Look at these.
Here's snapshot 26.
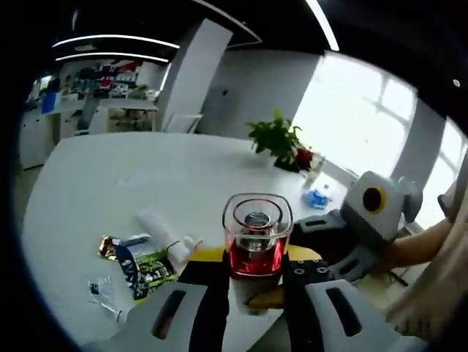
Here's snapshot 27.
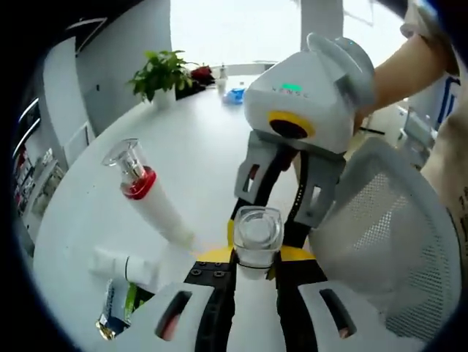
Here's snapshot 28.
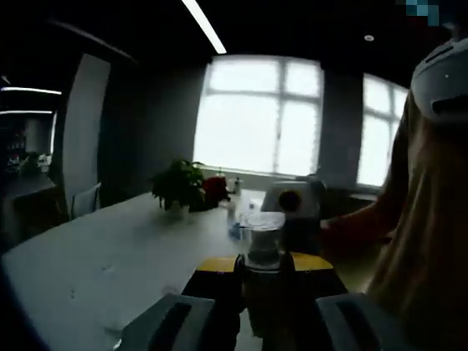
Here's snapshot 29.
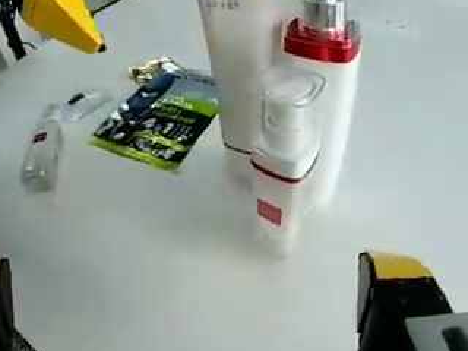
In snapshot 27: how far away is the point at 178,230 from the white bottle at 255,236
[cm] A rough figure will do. 14
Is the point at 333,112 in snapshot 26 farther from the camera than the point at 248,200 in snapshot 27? Yes
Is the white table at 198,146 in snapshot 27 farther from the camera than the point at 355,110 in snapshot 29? Yes
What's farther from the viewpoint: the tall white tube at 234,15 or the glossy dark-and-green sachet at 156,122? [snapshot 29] glossy dark-and-green sachet
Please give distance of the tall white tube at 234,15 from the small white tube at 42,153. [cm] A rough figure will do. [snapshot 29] 22
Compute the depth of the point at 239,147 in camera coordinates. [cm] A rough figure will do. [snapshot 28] 238
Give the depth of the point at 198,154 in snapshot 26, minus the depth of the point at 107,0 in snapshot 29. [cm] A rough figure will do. -229
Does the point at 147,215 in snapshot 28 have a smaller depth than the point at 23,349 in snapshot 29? No
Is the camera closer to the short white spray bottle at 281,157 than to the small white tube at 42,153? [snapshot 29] Yes
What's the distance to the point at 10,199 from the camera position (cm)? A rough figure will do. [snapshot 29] 24
